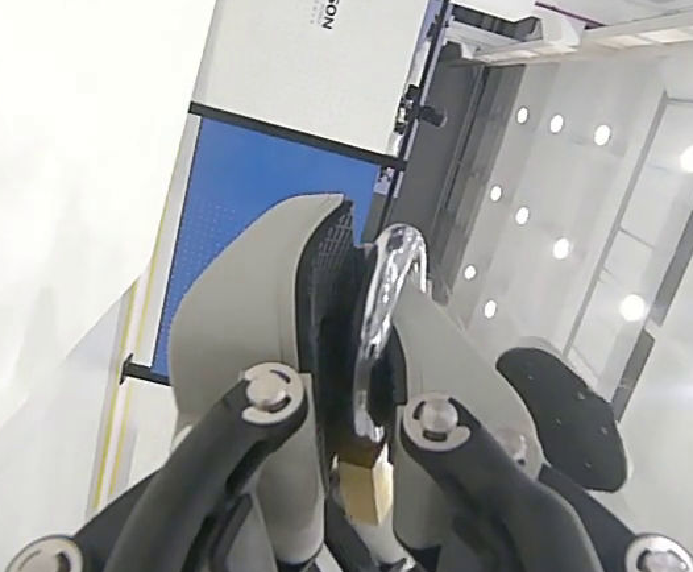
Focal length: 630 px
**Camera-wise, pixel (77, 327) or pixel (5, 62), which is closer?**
pixel (5, 62)

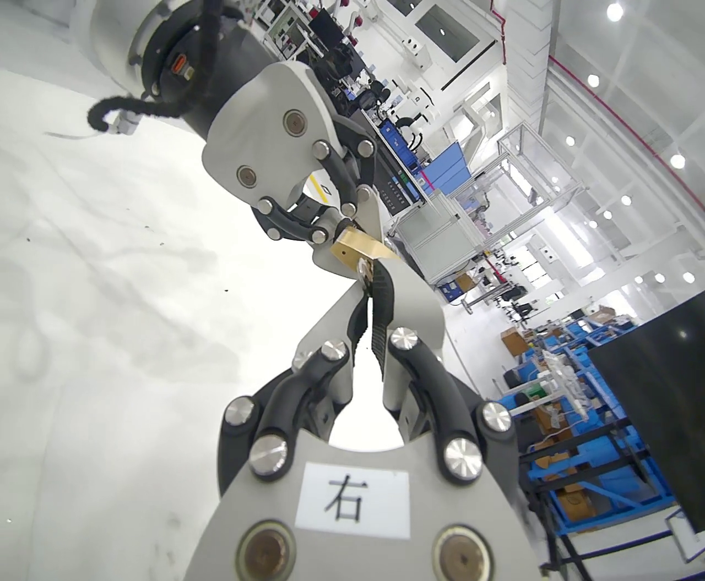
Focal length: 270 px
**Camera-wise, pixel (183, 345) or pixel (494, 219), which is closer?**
pixel (183, 345)

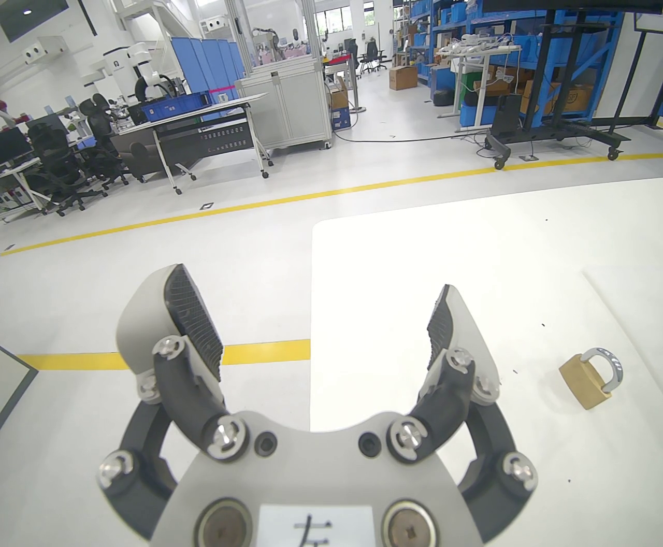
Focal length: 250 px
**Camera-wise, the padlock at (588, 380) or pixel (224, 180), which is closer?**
the padlock at (588, 380)

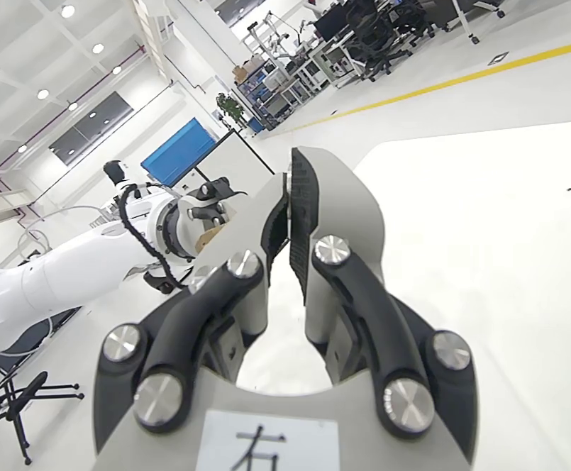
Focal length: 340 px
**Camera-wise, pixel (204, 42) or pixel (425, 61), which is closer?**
pixel (425, 61)

